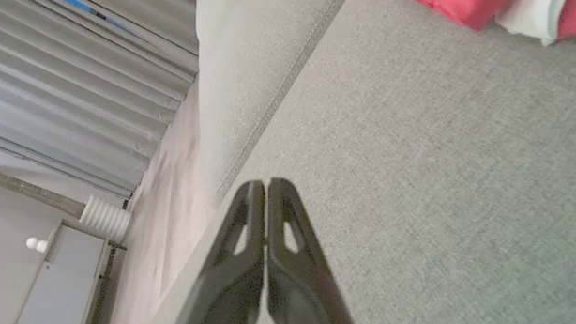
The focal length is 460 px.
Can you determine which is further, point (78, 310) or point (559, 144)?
point (78, 310)

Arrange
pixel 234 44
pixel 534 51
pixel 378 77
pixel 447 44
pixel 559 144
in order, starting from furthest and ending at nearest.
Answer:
pixel 234 44 → pixel 378 77 → pixel 447 44 → pixel 534 51 → pixel 559 144

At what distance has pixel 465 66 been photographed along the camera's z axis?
0.216 metres

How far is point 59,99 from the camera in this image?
3.707 metres

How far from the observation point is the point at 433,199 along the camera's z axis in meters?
0.199

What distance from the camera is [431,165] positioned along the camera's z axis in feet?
0.681

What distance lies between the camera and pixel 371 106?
27.1 cm

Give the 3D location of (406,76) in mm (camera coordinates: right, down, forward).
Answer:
(64, -46, 253)

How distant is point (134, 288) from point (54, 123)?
2028mm

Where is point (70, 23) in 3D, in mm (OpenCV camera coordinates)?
(-1675, -1065, 3451)

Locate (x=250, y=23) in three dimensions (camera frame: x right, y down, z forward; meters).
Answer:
(-0.060, -0.222, 0.738)

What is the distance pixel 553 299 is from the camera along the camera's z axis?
14.4 cm

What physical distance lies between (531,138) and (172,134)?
3.508 metres

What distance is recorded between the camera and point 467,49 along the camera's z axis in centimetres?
22.0

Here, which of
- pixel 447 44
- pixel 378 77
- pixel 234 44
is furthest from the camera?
pixel 234 44

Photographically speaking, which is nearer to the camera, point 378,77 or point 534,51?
point 534,51

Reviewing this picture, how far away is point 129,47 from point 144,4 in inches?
14.21

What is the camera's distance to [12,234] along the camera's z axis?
310.6 cm

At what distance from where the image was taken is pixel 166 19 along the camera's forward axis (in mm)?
3549

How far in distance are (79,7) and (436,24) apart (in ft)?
12.267

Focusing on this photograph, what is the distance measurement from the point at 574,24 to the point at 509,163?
5.2cm

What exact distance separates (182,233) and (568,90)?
2020 millimetres
